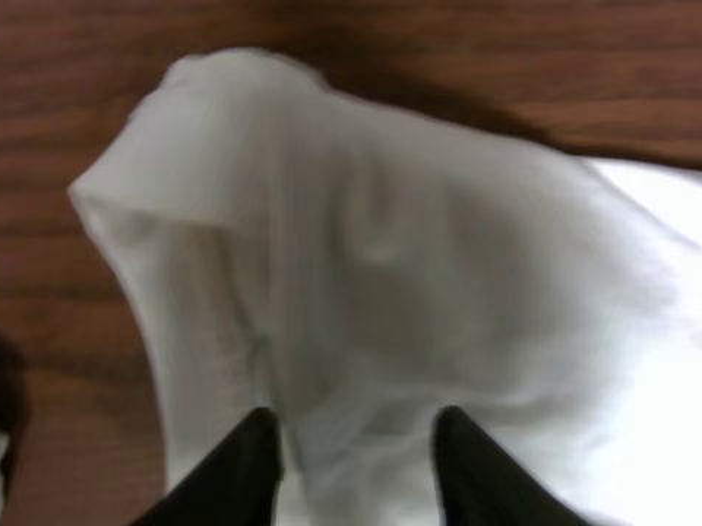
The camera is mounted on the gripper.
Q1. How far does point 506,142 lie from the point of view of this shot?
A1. Along the camera's viewing axis, point 506,142 is 113 mm out.

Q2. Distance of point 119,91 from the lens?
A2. Relative to the camera, point 119,91 sits at a depth of 117 mm.

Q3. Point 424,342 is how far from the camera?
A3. Point 424,342 has a depth from the camera of 110 mm.

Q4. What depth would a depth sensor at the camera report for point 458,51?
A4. The estimated depth of point 458,51 from the camera is 119 mm.

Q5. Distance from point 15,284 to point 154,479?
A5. Straight-line distance, point 154,479 to point 15,284: 58 mm.

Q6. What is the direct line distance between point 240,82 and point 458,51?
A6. A straight line from point 240,82 to point 458,51 would be 55 mm long.

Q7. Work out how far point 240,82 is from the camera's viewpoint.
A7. The picture puts point 240,82 at a depth of 111 mm.

